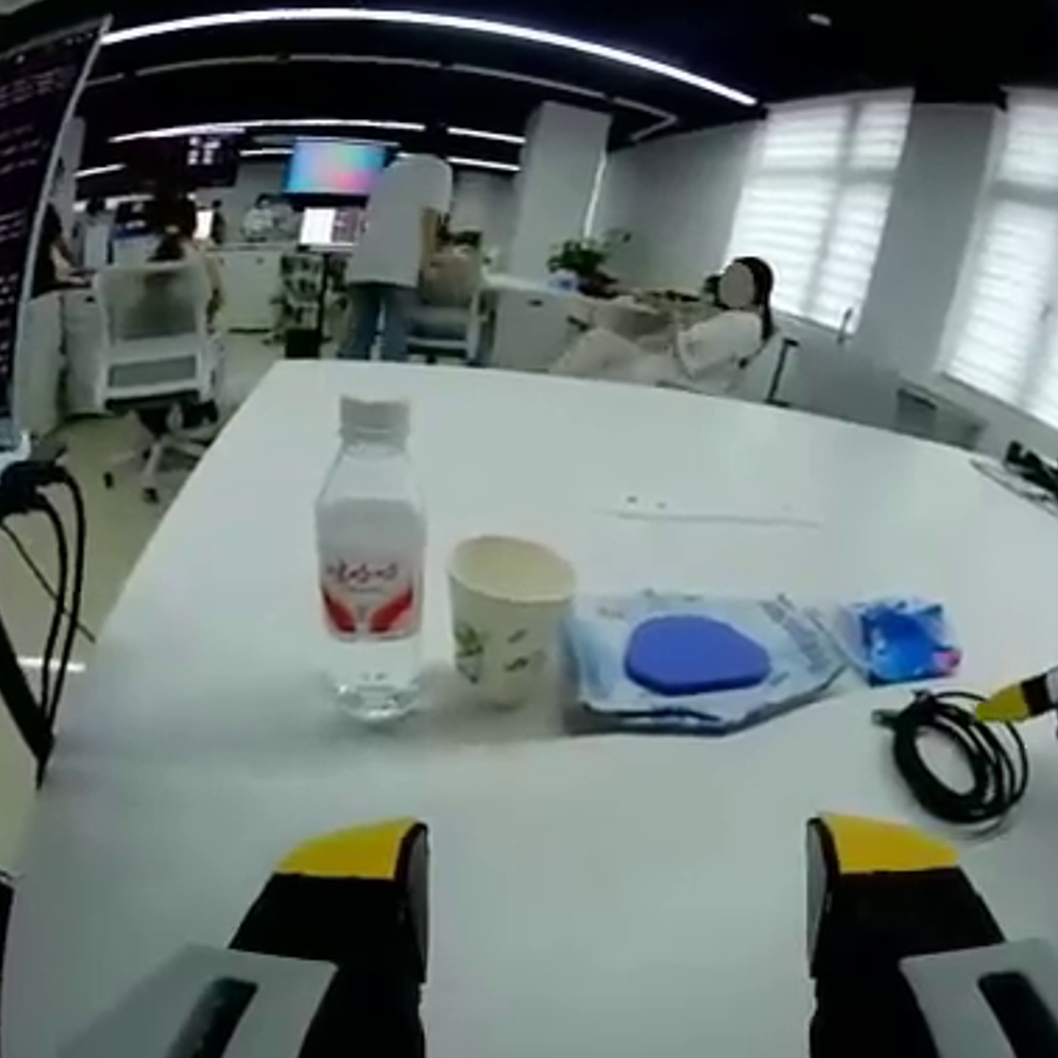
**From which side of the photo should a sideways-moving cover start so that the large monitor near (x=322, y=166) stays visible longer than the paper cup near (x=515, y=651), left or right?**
Right.

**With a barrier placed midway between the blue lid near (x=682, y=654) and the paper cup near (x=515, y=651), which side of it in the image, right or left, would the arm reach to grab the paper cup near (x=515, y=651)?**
Left.

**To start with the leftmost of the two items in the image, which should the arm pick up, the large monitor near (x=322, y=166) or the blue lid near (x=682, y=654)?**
The large monitor.

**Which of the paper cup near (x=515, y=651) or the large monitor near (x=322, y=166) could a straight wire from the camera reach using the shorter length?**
The paper cup.

